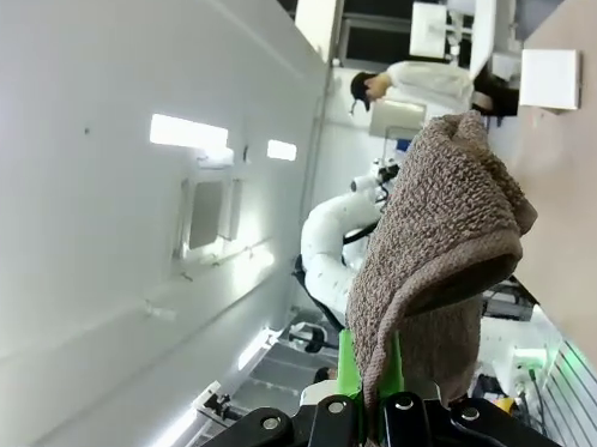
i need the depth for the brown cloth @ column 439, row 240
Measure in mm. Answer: 112
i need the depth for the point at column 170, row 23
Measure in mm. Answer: 2510
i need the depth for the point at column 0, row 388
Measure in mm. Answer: 1575
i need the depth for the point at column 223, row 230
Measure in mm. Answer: 3809
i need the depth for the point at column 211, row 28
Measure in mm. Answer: 3005
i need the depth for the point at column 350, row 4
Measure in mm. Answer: 6150
